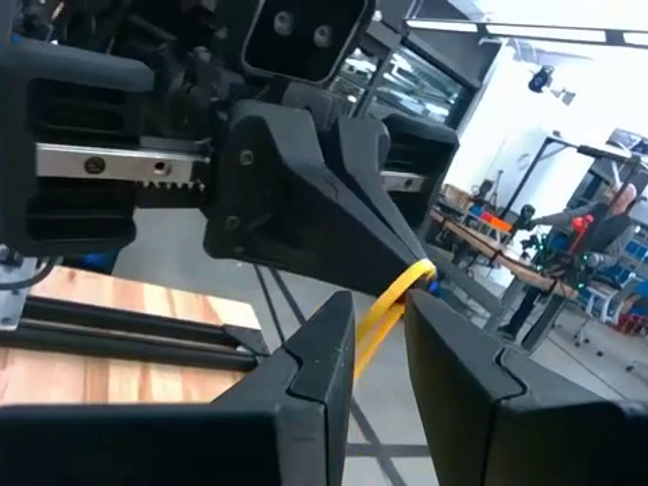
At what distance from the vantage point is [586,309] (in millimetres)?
5181

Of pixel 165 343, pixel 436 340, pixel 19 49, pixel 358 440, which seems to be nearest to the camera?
pixel 436 340

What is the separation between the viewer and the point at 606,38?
285.6 centimetres

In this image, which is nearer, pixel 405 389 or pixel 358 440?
pixel 358 440

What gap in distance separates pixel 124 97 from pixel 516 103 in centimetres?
548.8

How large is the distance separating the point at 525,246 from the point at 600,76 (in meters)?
2.36

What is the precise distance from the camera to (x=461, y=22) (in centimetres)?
429.0

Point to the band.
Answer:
[389, 304]

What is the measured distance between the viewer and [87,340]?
19.68 inches

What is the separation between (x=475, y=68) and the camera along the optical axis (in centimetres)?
500.4

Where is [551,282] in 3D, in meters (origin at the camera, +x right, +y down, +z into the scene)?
(1.601, 0.279, 3.001)

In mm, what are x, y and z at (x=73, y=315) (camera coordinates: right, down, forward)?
(-290, 84, 524)

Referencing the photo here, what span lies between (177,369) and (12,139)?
0.47m

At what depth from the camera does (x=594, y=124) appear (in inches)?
178.21

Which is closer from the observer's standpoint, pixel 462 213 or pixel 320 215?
pixel 320 215

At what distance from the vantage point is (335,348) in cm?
7.4

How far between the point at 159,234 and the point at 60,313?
106.03 inches

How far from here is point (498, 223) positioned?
11.576ft
